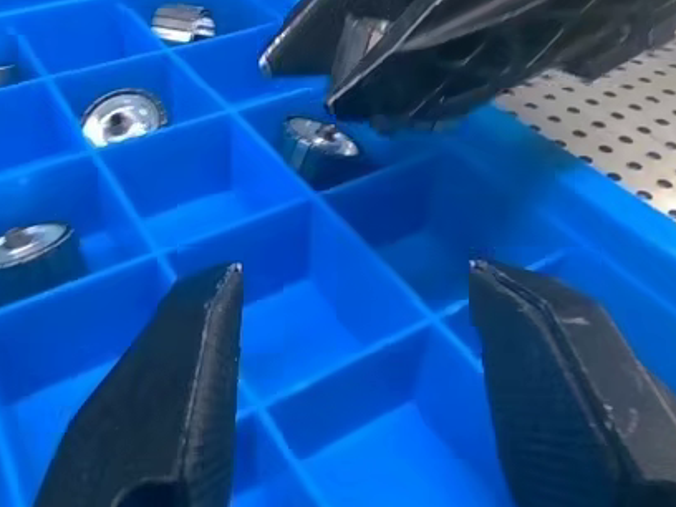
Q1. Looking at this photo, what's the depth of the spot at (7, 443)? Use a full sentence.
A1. The spot at (7, 443) lies at roughly 14.1 cm from the camera.

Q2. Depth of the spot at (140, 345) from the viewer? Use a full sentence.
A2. From where the picture was taken, the spot at (140, 345) is about 7.8 cm away.

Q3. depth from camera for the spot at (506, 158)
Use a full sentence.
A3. The spot at (506, 158) appears at a camera distance of 20.6 cm.

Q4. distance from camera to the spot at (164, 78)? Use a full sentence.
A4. As far as I can tell, the spot at (164, 78) is 26.3 cm from the camera.

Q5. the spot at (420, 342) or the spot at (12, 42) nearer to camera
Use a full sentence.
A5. Comparing the spot at (420, 342) with the spot at (12, 42), the nearer to the camera is the spot at (420, 342).

